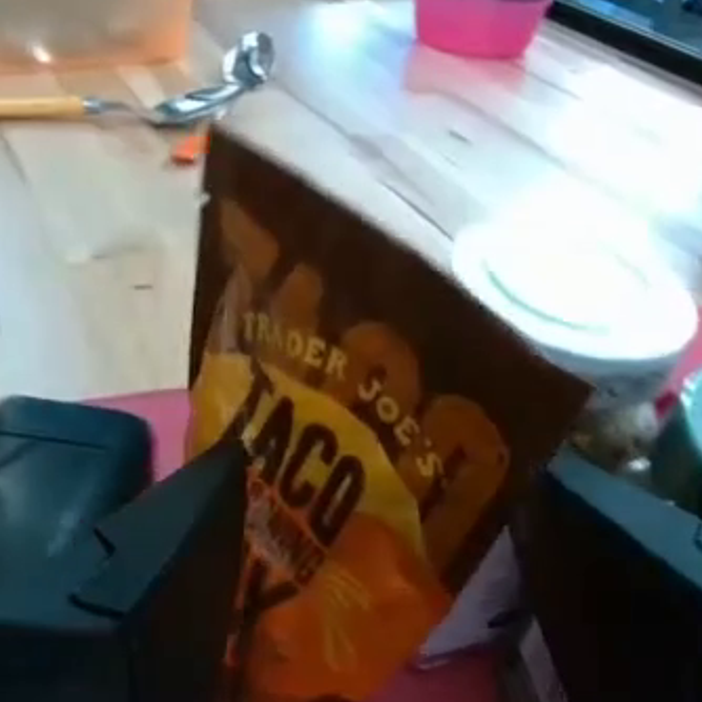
**Question:** The taco seasoning packet located at (328, 490): left or right of the hand?
Options: left | right
**Answer:** left

